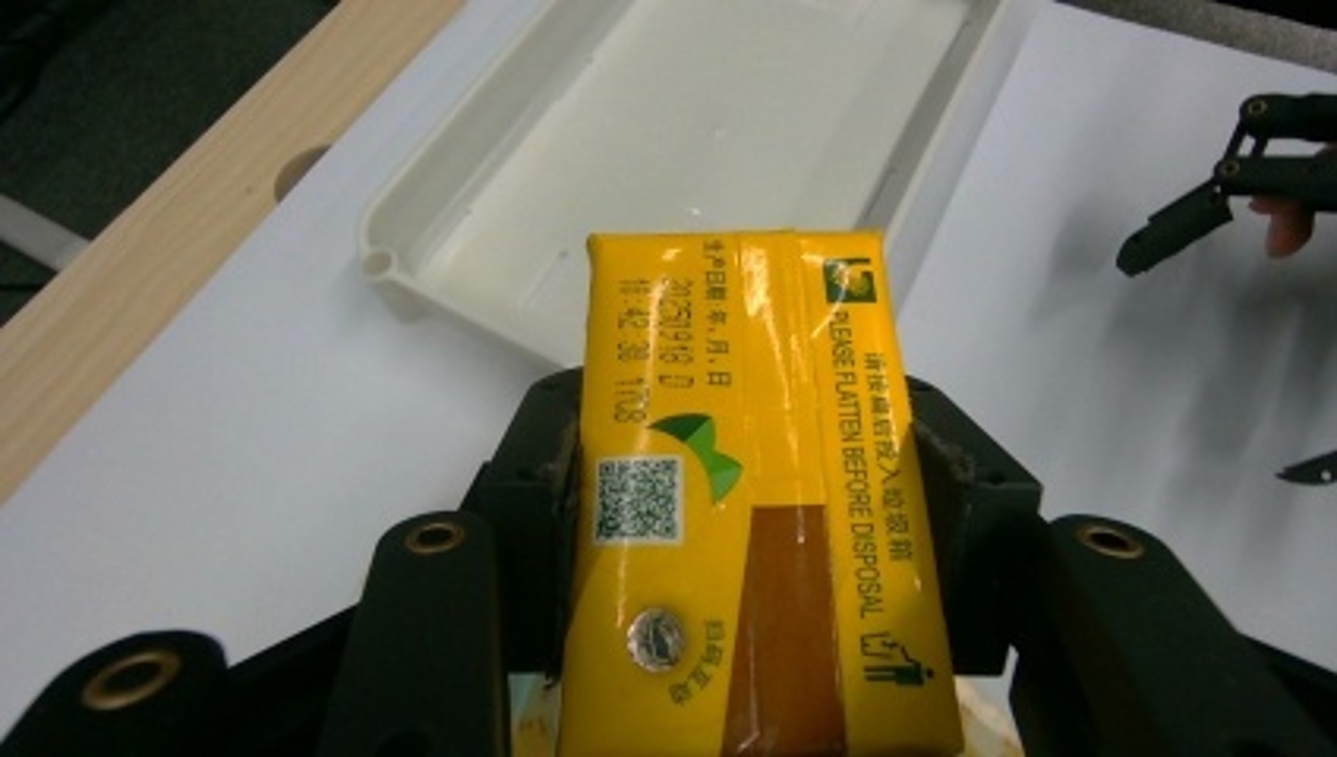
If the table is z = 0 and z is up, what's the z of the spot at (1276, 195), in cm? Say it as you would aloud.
Seven centimetres
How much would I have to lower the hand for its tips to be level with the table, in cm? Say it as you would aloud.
Sixteen centimetres
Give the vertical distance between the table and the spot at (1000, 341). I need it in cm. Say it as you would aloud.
Zero centimetres
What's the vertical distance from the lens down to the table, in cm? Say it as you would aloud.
Twenty-seven centimetres
